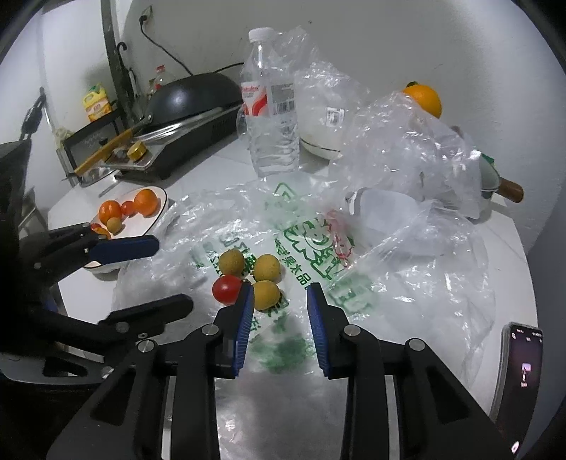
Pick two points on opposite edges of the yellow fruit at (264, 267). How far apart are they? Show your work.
Physical size ≈ 2.3 cm
Opposite edges: (254, 267), (280, 268)
Apparent size = √((280 − 254)² + (268 − 267)²) = 26 px
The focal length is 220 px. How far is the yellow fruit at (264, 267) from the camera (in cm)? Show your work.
Depth = focal length × physical size ÷ apparent size = 220 × 2.3 ÷ 26 = 19.5 cm
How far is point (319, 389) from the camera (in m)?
0.124
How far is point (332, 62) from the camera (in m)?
0.422
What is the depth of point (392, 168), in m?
0.168
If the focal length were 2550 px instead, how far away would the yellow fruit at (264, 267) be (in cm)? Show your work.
Depth = focal length × physical size ÷ apparent size = 2550 × 2.3 ÷ 26 = 225.6 cm
